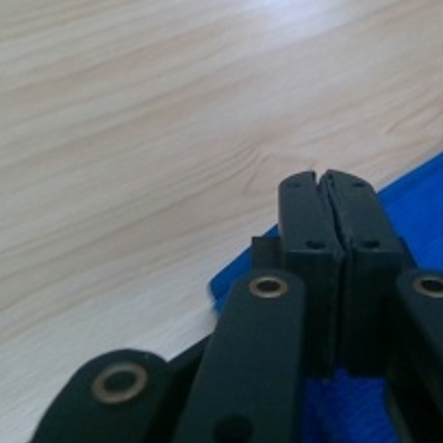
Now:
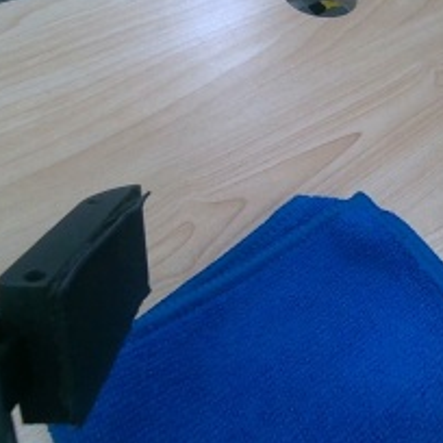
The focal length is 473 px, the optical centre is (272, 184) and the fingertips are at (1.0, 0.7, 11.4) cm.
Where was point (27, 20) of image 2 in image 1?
out of view
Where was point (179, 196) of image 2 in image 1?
[426, 76]
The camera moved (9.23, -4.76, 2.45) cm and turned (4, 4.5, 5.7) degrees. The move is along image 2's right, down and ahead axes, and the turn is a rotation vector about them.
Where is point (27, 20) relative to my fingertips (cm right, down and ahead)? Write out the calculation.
Same point in image 1: out of view, so can't triangulate
Depth by eye ≈ 26.4 cm
Right of the camera ≈ -13.8 cm
Down from the camera ≈ -9.3 cm
Offset = (right, down, depth) - fingertips = (-13.8, -9.3, 26.4) - (1.0, 0.7, 11.4) = (-14.8, -10.0, 15.0) cm
If I closed now, would that point be between the fingertips? no
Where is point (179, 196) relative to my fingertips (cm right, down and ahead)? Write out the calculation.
Same point in image 1: (426, 76)
Lens distortion: small
Without the rotation = (426, 76) rotated by (-4, -4.5, -5.7) degrees = (375, 100)
Parallax in x = 375 - 179 = 196 px
Pixels from centre = 375 - 272 = 103 px
Depth = (focal length · move right - pixels from centre · move ahead) / parallax = (473 · 9.23 - 103 · 2.45) / 196 = (4365.79 - 252.35) / 196 = 4113.44 / 196 = 21.0 cm
Right of the camera = (x - centre x) · depth / focal length = (179 - 272) · 21.0 / 473 = -4.1 cm
Down from the camera = (y - centre y) · depth / focal length = (196 - 184) · 21.0 / 473 = 0.5 cm
Offset = (right, down, depth) - fingertips = (-4.1, 0.5, 21.0) - (1.0, 0.7, 11.4) = (-5.1, -0.2, 9.6) cm
If I closed now, would that point be between the fingertips? no
